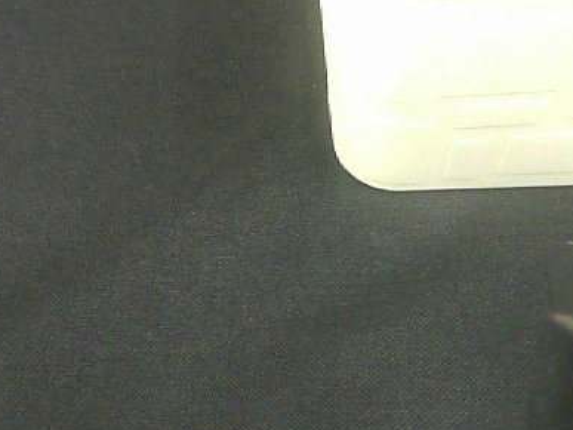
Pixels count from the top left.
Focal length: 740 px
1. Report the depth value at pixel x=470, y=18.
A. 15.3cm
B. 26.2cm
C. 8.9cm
B
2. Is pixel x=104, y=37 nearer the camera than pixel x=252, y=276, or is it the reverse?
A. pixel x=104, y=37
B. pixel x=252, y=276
B
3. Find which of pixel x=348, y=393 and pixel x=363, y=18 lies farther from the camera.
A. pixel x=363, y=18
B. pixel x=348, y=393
B
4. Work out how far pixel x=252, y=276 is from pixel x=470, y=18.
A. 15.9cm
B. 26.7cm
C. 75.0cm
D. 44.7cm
A
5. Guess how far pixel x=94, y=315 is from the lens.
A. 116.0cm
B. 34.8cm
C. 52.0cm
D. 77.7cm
B
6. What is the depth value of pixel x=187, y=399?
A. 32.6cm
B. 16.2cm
A
